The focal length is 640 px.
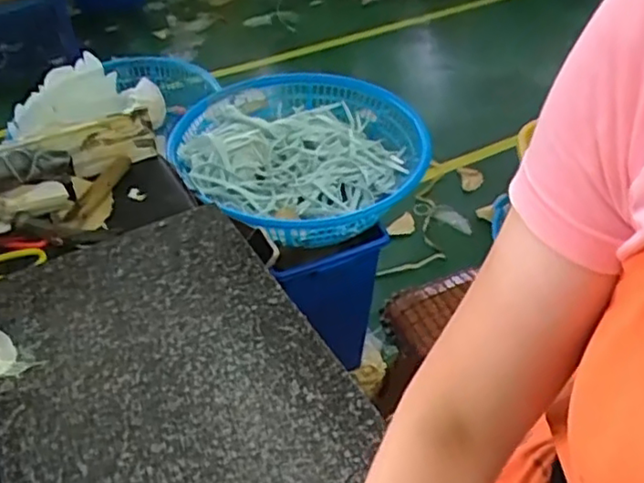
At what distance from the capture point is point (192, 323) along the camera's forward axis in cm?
74.3

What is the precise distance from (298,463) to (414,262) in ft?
3.835

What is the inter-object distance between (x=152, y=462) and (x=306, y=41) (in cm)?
197.6

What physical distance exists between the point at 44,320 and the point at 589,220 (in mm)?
645

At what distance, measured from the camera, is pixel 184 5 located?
240.5 cm

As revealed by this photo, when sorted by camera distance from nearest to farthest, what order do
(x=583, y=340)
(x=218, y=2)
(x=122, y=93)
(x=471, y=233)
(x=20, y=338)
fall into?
1. (x=583, y=340)
2. (x=20, y=338)
3. (x=122, y=93)
4. (x=471, y=233)
5. (x=218, y=2)

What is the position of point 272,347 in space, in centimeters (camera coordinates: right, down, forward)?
(-5.6, 12.0, 71.7)

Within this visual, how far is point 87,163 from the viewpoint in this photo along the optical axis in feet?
3.109

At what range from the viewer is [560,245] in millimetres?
293

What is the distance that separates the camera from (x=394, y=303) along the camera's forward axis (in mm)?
1093

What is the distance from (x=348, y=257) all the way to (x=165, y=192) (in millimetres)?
412

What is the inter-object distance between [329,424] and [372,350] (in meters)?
0.902

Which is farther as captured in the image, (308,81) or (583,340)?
(308,81)

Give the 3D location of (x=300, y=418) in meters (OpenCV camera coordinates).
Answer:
(-0.022, 0.183, 0.656)

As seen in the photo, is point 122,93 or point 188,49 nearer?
point 122,93

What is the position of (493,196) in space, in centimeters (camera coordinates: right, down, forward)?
(50.2, -13.2, 186.4)

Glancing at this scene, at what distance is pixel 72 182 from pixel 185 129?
1.241ft

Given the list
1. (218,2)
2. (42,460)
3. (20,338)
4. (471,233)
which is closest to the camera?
(42,460)

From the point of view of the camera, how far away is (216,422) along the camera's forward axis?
652 mm

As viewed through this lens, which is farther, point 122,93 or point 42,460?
point 122,93

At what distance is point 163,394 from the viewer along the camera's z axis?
67.4 centimetres

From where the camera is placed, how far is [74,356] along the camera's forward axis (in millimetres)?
712

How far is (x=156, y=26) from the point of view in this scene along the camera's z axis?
232.4 centimetres
